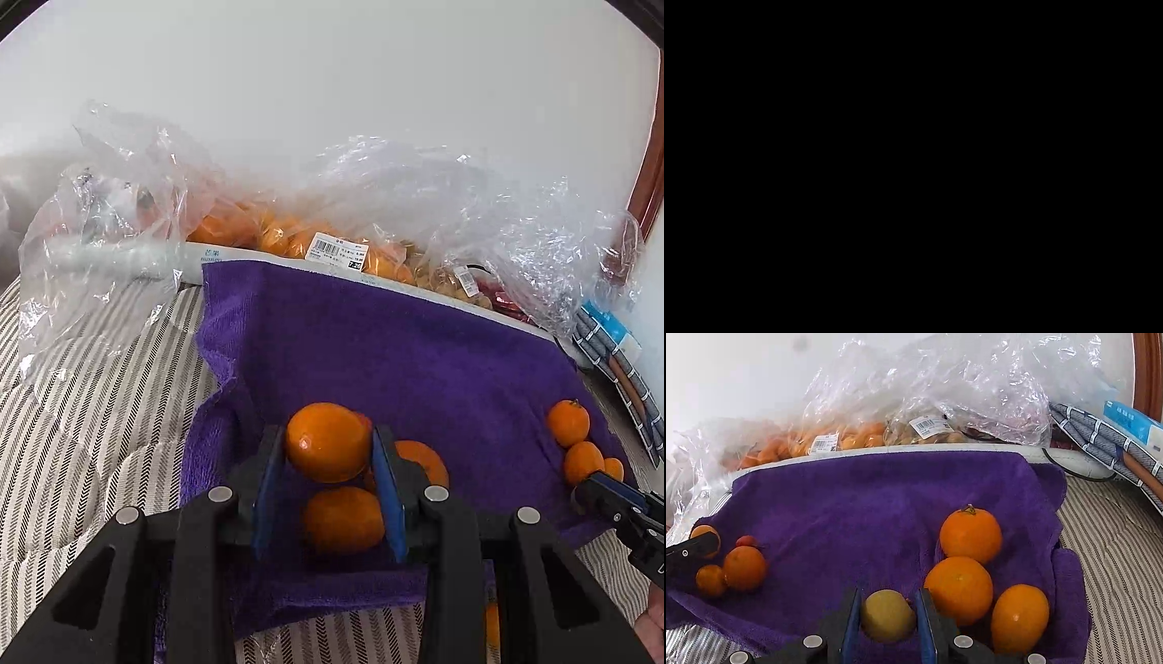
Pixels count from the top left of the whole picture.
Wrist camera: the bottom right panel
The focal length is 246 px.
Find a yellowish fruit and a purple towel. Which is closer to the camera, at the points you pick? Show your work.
Yellowish fruit: at (887, 616), depth ≈ 10.4 cm
Purple towel: at (882, 509), depth ≈ 22.9 cm
Comparison: 10.4 < 22.9
Answer: yellowish fruit
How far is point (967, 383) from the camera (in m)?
0.275
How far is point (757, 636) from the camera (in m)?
0.119
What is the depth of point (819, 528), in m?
0.227
